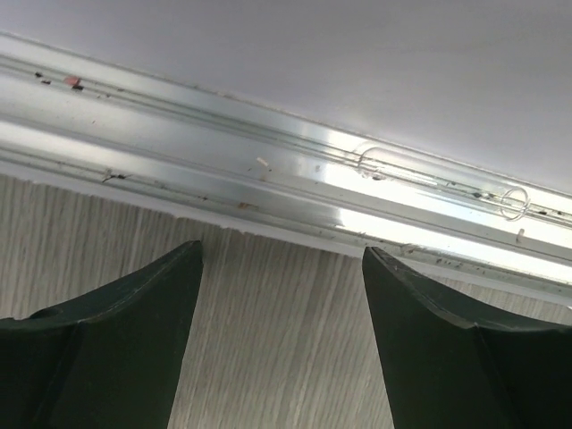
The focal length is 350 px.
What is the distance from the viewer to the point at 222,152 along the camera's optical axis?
5.96 inches

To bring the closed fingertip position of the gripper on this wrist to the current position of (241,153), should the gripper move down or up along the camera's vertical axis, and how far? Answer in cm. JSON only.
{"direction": "up", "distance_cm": 4.4}

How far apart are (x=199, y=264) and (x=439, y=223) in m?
0.113

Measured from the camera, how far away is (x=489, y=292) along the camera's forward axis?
17.0cm

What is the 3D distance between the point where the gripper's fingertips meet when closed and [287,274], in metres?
0.014

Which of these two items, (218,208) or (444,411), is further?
(218,208)

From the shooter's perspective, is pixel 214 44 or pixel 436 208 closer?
pixel 214 44

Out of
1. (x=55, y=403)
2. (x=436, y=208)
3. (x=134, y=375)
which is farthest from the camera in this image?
(x=436, y=208)

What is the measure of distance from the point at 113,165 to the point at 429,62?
0.144 metres

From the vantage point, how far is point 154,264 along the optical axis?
115mm

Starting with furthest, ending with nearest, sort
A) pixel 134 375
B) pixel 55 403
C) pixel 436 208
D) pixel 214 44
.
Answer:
pixel 436 208, pixel 214 44, pixel 134 375, pixel 55 403

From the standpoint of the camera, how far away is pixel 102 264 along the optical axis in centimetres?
15.0

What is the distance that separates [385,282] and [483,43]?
0.120 meters

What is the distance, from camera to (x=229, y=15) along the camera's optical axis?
14.3cm

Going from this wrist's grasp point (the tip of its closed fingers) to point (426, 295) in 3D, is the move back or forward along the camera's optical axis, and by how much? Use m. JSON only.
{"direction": "back", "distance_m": 0.058}

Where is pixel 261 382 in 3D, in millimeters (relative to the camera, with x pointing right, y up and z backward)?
(-12, -80, -166)

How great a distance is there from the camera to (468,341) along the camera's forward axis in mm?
65

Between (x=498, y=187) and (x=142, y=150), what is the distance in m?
0.165

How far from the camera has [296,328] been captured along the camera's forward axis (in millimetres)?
163

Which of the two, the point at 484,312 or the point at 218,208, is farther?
the point at 218,208

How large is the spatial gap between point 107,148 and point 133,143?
1.1cm

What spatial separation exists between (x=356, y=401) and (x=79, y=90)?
7.43 inches

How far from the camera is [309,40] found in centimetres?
14.8

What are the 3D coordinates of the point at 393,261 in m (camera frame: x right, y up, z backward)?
(0.037, -0.017, -0.123)

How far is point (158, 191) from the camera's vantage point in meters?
0.149

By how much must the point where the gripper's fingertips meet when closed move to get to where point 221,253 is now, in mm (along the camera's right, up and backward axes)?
(-26, 1, -5)

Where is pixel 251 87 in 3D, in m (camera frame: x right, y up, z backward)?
(-0.015, 0.054, -0.149)
